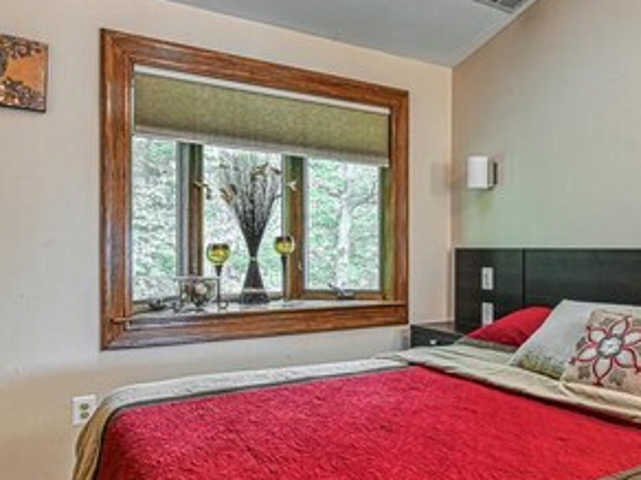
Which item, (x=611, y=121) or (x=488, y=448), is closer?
(x=488, y=448)

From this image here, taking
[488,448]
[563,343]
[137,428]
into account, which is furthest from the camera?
[563,343]

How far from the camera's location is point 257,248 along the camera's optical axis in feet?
11.1

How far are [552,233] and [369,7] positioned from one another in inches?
61.5

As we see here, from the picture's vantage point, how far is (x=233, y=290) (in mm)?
3343

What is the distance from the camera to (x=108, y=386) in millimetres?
2819

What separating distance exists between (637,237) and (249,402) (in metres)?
1.90

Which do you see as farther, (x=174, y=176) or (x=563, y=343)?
(x=174, y=176)

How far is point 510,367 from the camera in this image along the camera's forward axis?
84.8 inches

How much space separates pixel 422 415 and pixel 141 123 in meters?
2.05

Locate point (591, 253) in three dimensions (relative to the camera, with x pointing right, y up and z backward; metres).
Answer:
(1.37, -0.07, -2.69)

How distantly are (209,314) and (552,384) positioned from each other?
5.84 ft

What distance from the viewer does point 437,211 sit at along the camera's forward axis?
3.73 metres

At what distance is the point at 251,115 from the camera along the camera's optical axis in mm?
3225

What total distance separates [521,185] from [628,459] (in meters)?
2.15

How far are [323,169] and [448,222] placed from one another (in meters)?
0.91

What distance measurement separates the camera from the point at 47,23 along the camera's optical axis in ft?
9.06

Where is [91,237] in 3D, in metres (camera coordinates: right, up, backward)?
(-0.99, 0.00, -2.79)

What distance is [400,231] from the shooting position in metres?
3.57

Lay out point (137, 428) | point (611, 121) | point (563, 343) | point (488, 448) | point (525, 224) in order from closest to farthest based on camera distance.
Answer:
1. point (488, 448)
2. point (137, 428)
3. point (563, 343)
4. point (611, 121)
5. point (525, 224)

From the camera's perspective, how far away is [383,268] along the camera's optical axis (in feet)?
11.9

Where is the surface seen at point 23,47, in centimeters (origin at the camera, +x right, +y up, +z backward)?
(-120, 80, -270)

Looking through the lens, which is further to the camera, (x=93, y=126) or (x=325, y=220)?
(x=325, y=220)
